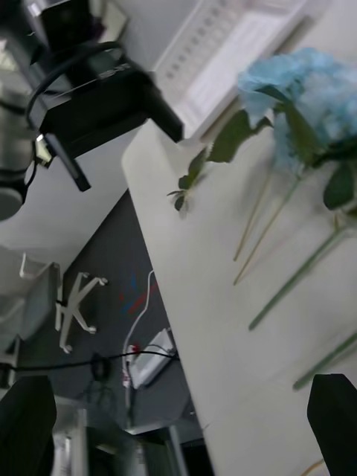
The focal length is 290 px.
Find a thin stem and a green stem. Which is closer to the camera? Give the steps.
Thin stem: at (293, 189), depth ≈ 42.2 cm
Green stem: at (338, 235), depth ≈ 34.7 cm
Depths: 34.7 < 42.2
Answer: green stem
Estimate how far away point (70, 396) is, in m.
2.053
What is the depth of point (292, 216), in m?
0.406
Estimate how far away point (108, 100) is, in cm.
27.0
